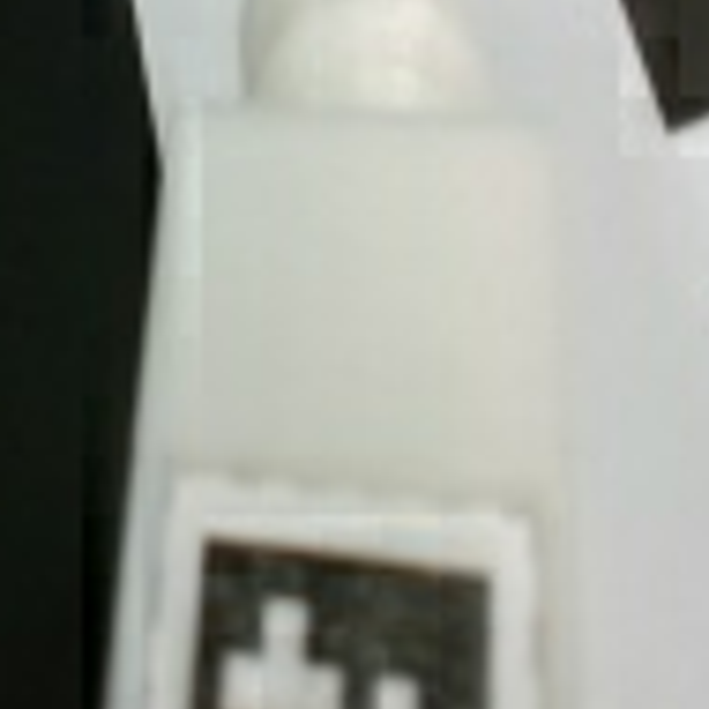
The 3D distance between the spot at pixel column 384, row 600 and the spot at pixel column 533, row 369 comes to 1.5 cm.
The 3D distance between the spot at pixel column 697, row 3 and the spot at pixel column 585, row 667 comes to 4.9 cm.
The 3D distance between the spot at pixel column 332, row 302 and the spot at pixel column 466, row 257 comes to 1.0 cm.
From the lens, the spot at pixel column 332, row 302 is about 8.6 cm away.
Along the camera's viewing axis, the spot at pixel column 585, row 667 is 11.1 cm out.
